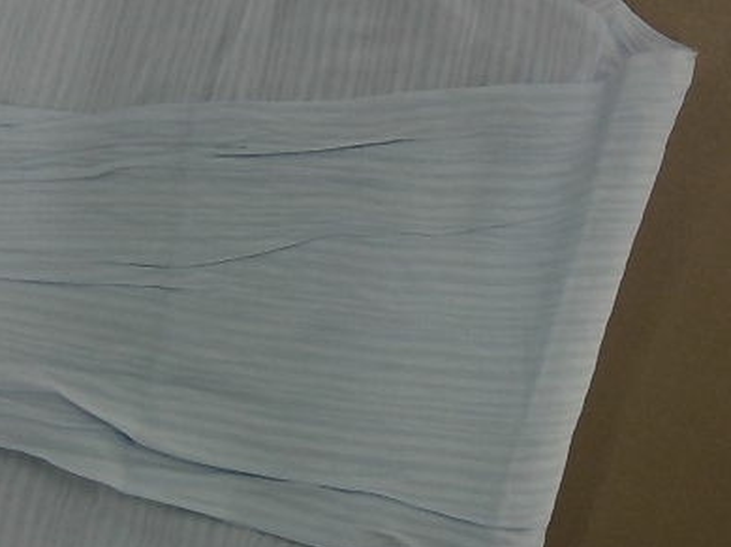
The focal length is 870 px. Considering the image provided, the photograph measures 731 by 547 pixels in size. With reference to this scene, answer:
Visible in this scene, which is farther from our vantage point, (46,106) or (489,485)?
(46,106)

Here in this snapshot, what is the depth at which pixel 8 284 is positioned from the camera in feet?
1.036

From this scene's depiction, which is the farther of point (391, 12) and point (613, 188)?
point (391, 12)

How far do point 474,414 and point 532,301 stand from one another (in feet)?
0.147

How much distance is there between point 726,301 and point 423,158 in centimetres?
12.0

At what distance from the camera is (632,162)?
30.0cm

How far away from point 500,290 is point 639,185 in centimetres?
6.0

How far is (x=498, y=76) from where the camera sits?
1.052 ft

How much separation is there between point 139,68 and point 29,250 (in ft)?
0.259

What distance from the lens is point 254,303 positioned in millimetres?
314

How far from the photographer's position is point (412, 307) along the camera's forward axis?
0.312 metres

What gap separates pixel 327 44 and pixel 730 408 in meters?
0.196

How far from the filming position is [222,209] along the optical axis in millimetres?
318

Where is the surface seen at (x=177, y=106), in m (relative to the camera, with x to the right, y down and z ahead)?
(-0.069, -0.062, 0.322)

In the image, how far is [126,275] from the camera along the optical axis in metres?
0.316

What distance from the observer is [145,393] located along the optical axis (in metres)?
0.310

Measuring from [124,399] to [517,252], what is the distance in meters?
0.150

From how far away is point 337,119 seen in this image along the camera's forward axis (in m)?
0.321

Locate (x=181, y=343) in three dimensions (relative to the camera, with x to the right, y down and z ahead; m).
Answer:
(-0.067, 0.025, 0.313)

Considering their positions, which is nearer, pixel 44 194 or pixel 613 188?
pixel 613 188

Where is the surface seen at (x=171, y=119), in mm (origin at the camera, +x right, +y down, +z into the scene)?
(-71, -57, 321)
